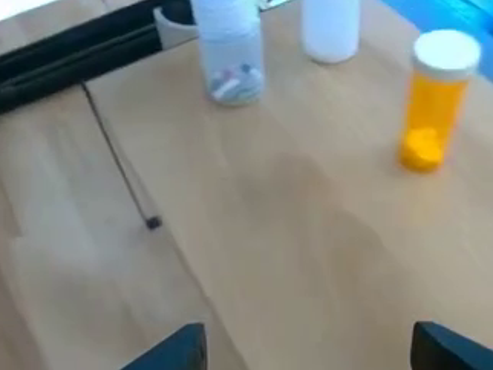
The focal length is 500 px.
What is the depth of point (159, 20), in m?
0.474
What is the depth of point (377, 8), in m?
0.321
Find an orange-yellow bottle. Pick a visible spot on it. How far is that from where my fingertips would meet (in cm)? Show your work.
Where the fingertips would meet: at (318, 342), depth ≈ 10.9 cm
Orange-yellow bottle: at (446, 48), depth ≈ 20.0 cm
Forward = object depth − fingertip depth = 20.0 − 10.9 = 9.1 cm
Right of the fingertips ≈ 6.1 cm
Down from the fingertips ≈ -10.4 cm
Distance = √(forward² + right² + down²) = √(9.1² + 6.1² + (-10.4)²) = 15.1 cm
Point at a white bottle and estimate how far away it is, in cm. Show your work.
Location: (323, 5)
Opposite edges: (302, 22), (359, 22)
Apparent span = 359 − 302 = 57 px
Physical span ≈ 3.2 cm
Depth = focal length × physical span / apparent span = 500 × 3.2 / 57 = 28.1 cm
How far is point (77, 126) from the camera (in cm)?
50.3
